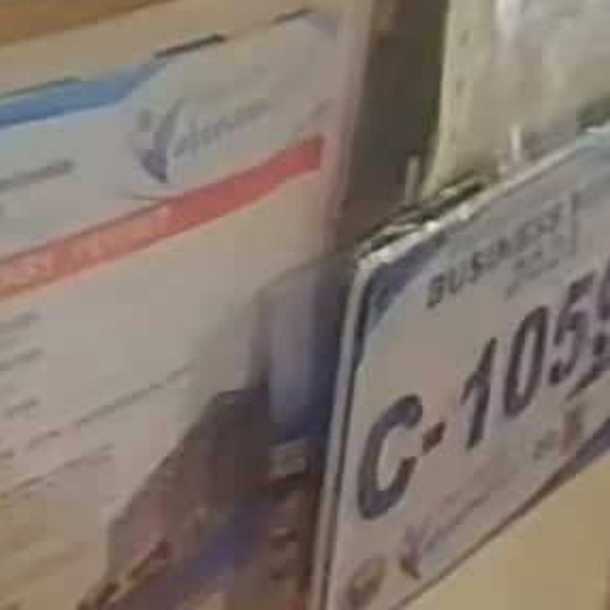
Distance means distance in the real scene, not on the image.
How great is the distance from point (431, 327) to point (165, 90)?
0.115m

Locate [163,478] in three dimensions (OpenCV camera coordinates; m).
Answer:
(-0.035, 0.043, 0.357)

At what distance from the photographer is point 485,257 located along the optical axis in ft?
1.308

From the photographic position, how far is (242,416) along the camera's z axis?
0.361 m

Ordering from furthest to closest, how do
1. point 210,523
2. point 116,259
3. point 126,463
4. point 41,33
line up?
point 210,523, point 126,463, point 116,259, point 41,33

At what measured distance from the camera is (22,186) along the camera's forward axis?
281 mm

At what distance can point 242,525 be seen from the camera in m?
0.377

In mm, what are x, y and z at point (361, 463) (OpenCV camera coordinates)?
(15, 42, 380)

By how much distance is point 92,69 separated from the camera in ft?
0.926

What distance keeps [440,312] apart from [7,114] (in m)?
0.149

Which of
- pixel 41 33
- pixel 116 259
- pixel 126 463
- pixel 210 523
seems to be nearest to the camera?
pixel 41 33

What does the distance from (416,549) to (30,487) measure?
148mm

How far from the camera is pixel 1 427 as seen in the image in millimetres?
303

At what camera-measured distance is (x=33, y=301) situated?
296 millimetres

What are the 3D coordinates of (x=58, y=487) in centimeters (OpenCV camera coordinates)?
(-5.5, 4.1, 32.5)

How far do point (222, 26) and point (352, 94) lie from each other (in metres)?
0.047

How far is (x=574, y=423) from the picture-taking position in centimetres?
49.3

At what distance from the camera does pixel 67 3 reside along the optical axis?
0.276 meters

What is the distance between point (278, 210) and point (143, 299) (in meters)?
0.043

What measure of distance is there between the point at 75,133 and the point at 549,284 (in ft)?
0.637

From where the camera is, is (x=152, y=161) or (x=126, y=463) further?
(x=126, y=463)

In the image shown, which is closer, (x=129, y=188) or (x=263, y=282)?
(x=129, y=188)
